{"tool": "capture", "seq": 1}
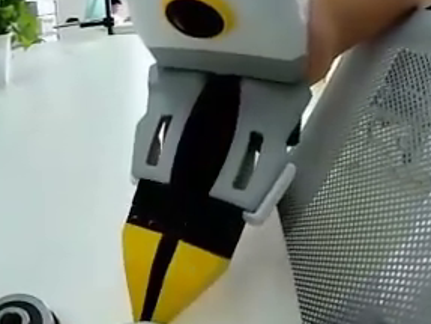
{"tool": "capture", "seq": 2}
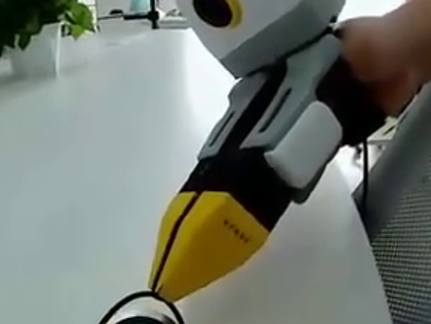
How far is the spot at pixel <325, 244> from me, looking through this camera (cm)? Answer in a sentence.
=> From the viewpoint of this photo, the spot at pixel <325, 244> is 21.0 cm away.
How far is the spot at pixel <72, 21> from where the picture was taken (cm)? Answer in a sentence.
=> The camera is separated from the spot at pixel <72, 21> by 65.2 cm.
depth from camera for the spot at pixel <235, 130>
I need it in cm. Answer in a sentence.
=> The spot at pixel <235, 130> appears at a camera distance of 16.0 cm.
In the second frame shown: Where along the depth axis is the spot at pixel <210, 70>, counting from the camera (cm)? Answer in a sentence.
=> Measured from the camera, the spot at pixel <210, 70> is 68.8 cm away.
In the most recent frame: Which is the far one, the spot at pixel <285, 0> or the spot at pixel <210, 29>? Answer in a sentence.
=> Out of the spot at pixel <285, 0> and the spot at pixel <210, 29>, the one further from the camera is the spot at pixel <210, 29>.
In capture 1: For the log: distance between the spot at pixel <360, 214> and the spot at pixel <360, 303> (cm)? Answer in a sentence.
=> In the real scene, the spot at pixel <360, 214> and the spot at pixel <360, 303> are separated by 5.7 cm, point to point.
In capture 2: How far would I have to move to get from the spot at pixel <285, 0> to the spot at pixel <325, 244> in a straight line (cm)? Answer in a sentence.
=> The Euclidean distance from the spot at pixel <285, 0> to the spot at pixel <325, 244> measures 15.8 cm.
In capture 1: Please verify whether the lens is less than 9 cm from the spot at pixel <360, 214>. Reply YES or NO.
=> NO
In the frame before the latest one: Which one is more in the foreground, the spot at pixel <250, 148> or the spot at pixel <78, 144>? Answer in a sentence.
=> Of the spot at pixel <250, 148> and the spot at pixel <78, 144>, the camera is closer to the spot at pixel <250, 148>.
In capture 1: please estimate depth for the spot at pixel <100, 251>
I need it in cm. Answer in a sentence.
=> The spot at pixel <100, 251> lies at roughly 18.6 cm from the camera.
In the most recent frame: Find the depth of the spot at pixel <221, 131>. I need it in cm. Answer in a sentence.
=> In camera coordinates, the spot at pixel <221, 131> has a depth of 17.0 cm.
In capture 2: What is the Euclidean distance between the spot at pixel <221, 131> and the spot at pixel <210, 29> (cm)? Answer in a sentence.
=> From the spot at pixel <221, 131> to the spot at pixel <210, 29> it is 5.6 cm.
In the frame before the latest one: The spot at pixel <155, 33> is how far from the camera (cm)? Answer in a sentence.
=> Relative to the camera, the spot at pixel <155, 33> sits at a depth of 12.7 cm.
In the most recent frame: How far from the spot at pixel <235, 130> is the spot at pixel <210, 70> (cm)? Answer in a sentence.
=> The segment joining the spot at pixel <210, 70> and the spot at pixel <235, 130> has a length of 56.1 cm.
